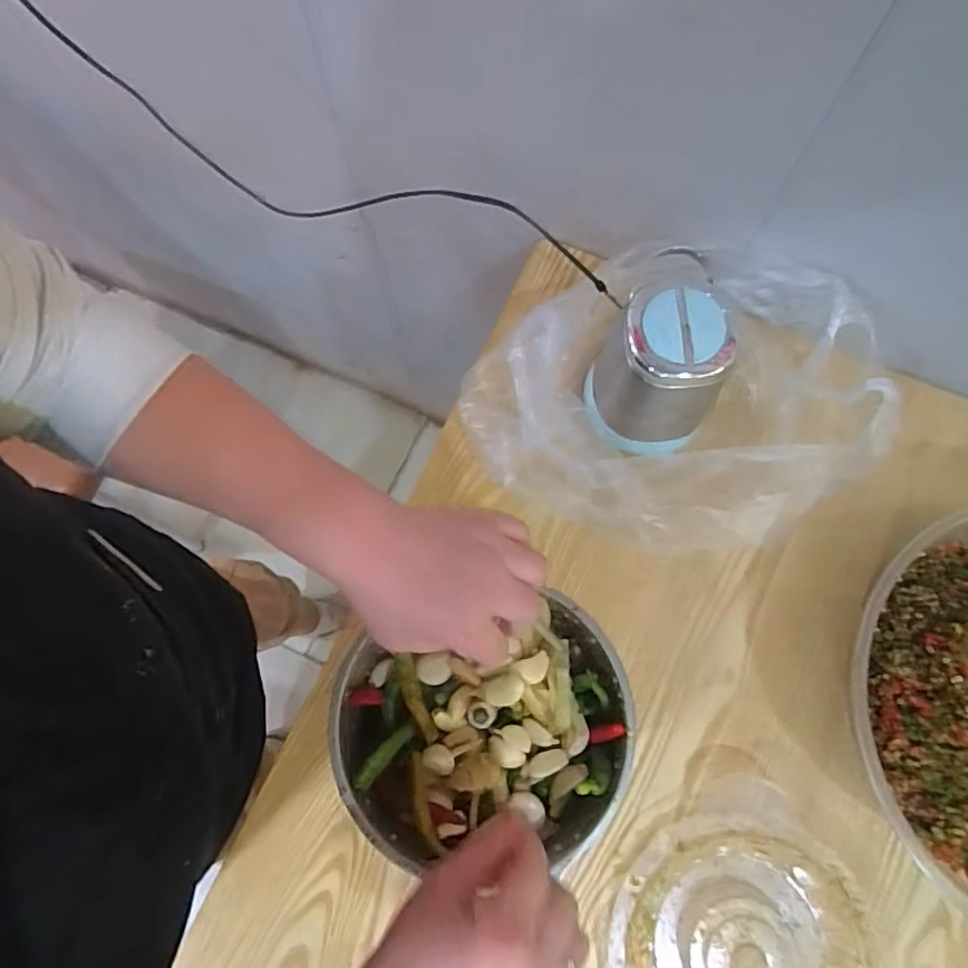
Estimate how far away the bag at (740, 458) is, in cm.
53.6
